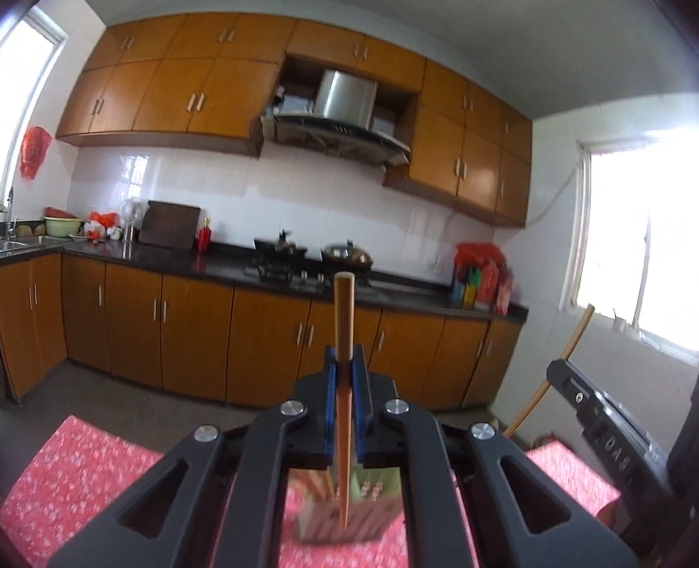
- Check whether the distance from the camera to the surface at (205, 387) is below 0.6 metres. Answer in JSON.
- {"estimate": false}
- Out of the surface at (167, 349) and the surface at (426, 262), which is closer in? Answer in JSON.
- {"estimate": "surface at (167, 349)"}
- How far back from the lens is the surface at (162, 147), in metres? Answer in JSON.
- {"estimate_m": 1.45}
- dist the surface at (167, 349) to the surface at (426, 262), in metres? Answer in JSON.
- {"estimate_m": 1.86}
